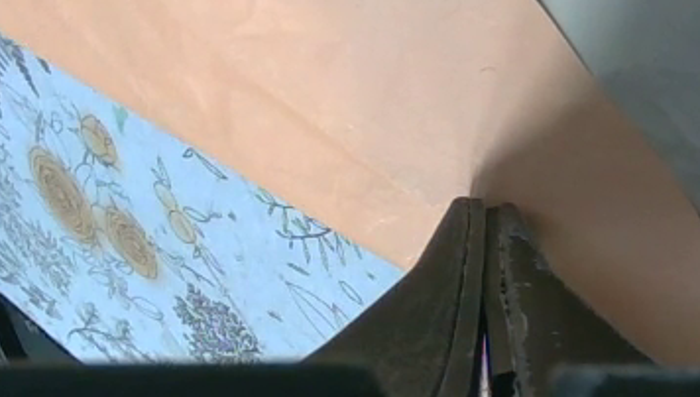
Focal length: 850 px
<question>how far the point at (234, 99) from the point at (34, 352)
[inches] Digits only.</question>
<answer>12.9</answer>
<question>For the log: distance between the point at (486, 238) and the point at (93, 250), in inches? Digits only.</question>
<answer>8.9</answer>
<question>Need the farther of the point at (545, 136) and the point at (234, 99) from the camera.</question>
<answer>point at (234, 99)</answer>
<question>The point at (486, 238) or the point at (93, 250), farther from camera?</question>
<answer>point at (93, 250)</answer>
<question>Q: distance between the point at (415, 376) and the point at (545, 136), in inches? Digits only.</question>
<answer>2.5</answer>
